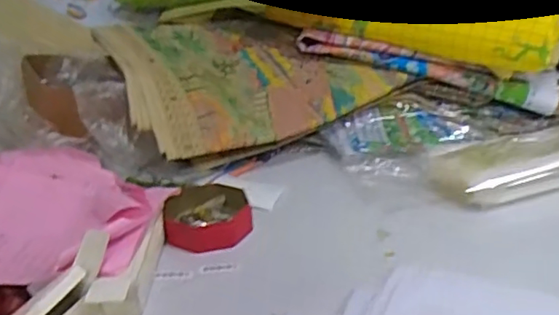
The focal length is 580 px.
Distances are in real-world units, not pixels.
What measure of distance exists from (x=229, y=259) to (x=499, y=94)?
53.8 cm

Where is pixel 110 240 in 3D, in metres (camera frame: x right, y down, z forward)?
(-0.183, 0.090, 0.632)

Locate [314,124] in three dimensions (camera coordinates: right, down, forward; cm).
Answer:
(5.7, -5.3, 94.0)

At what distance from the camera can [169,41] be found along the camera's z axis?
1.033 metres

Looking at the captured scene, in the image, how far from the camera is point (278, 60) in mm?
1022

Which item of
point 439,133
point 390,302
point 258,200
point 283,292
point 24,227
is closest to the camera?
point 390,302

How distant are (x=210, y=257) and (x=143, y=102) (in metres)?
0.267

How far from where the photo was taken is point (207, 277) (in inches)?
26.91

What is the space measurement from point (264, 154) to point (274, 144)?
0.100 feet

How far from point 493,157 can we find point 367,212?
194 millimetres

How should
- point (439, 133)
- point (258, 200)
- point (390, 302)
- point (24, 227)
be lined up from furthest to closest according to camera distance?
point (439, 133), point (258, 200), point (24, 227), point (390, 302)

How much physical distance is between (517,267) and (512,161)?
173mm

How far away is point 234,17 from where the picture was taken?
1106mm

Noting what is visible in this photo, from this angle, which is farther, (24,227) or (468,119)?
(468,119)

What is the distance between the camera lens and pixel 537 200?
2.566ft

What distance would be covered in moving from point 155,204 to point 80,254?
12.4 cm

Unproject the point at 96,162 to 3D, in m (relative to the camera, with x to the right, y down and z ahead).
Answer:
(-0.262, 0.008, 0.834)

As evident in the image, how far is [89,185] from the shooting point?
31.54 inches

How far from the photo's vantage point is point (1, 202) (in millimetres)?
754

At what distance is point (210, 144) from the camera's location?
86.9 cm

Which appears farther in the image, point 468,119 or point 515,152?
point 468,119

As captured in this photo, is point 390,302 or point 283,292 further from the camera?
point 283,292

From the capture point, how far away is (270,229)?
0.770 meters
